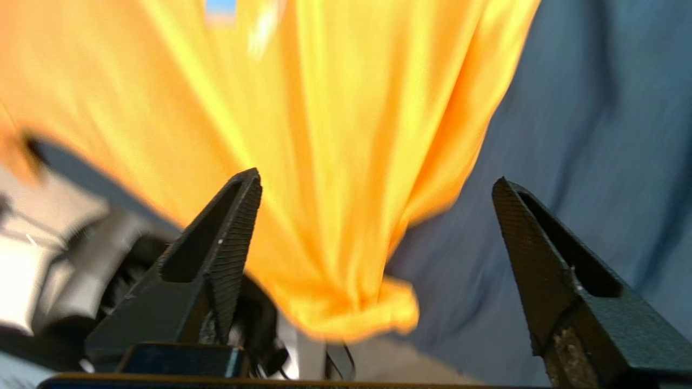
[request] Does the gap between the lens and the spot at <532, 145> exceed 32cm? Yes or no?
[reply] no
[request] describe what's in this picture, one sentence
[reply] Two dark gripper fingers in front of blurry bright orange-yellow fabric and dark navy fabric, with some out-of-focus clutter at lower left.
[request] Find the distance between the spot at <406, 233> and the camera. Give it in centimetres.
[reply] 23.8cm
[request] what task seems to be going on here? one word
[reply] laundry
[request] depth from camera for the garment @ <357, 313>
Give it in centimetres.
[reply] 23.7cm
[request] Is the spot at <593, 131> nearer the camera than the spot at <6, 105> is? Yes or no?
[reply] yes
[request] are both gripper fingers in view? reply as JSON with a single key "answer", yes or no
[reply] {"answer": "yes"}
